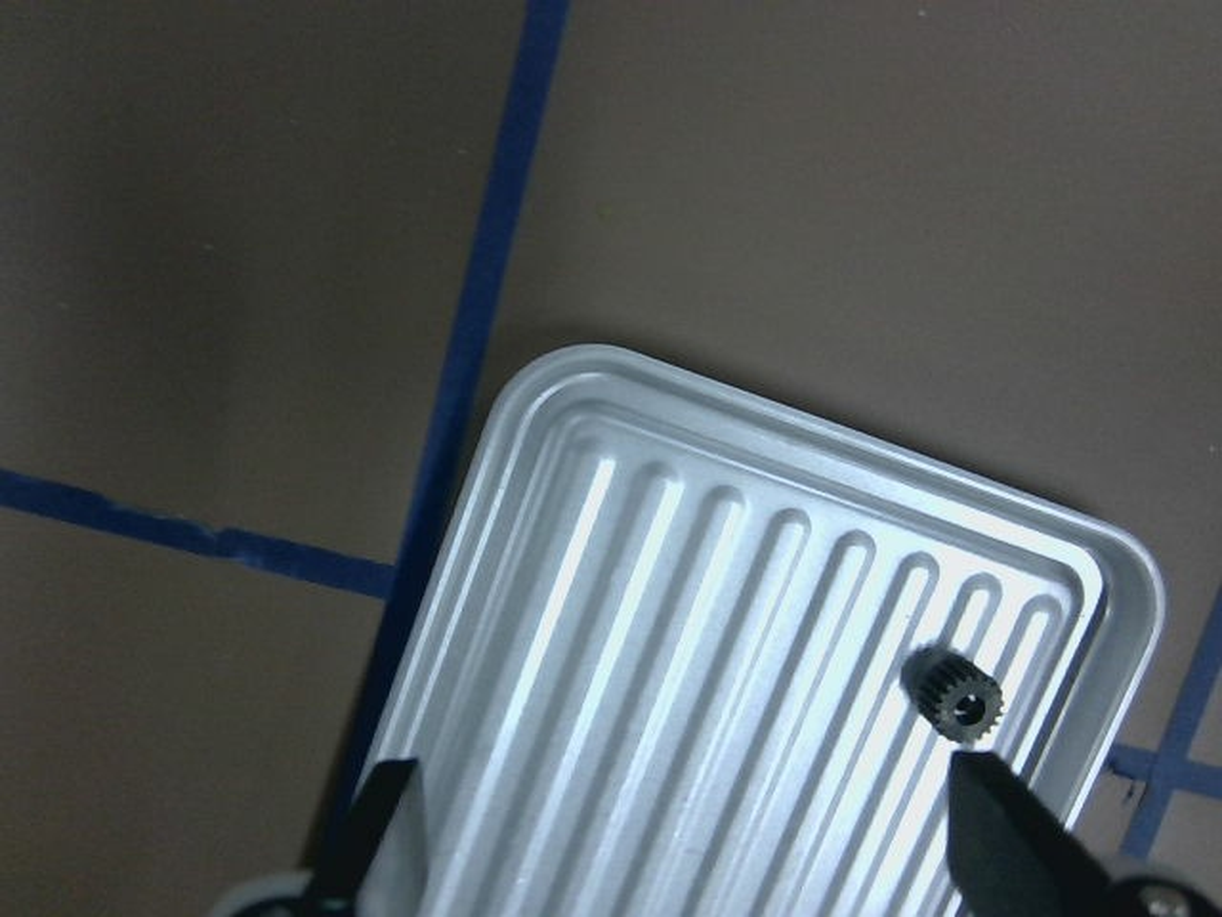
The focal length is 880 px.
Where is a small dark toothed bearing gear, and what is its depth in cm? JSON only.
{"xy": [951, 692], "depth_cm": 24.4}
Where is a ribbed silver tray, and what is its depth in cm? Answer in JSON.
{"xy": [655, 715], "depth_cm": 25.2}
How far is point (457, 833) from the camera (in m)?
0.253
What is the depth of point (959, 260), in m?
0.241
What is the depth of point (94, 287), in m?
0.225
